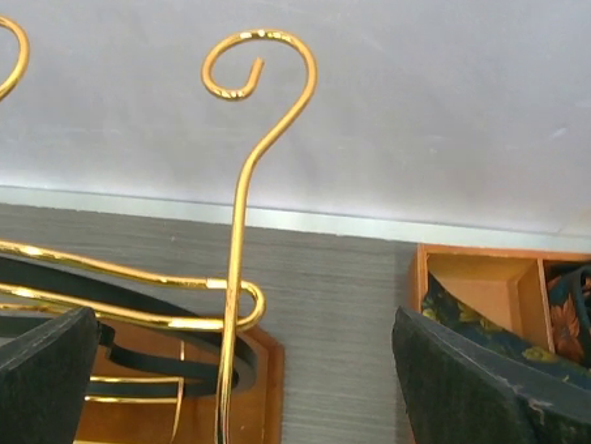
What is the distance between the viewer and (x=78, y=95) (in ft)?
1.27

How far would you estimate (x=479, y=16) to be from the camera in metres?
0.29

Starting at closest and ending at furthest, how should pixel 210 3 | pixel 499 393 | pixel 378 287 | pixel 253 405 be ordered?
1. pixel 499 393
2. pixel 210 3
3. pixel 253 405
4. pixel 378 287

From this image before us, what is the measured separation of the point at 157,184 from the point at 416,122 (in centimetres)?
24.6

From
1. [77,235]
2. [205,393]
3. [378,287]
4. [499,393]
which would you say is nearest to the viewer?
[499,393]

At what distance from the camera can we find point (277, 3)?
299mm

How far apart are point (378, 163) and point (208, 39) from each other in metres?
0.17

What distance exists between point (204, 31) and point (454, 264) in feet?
0.82

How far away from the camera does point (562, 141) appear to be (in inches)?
14.53

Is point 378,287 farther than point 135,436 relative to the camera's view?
Yes

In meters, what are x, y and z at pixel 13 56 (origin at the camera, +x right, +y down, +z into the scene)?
(-0.201, -0.119, 0.357)

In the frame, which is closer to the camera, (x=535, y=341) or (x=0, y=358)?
(x=0, y=358)

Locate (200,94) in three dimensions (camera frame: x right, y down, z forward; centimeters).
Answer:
(-6.9, -9.1, 37.1)

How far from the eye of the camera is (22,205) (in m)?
0.49

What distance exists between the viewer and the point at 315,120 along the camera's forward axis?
14.98 inches

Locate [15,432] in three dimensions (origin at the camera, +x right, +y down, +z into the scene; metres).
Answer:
(-0.055, 0.041, 0.093)

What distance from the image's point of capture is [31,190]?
500 mm

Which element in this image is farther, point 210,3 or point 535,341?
point 535,341

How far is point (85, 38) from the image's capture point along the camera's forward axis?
0.34 m

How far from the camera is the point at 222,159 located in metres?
0.44

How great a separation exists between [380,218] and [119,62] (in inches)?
10.34

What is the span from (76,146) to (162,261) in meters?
0.13
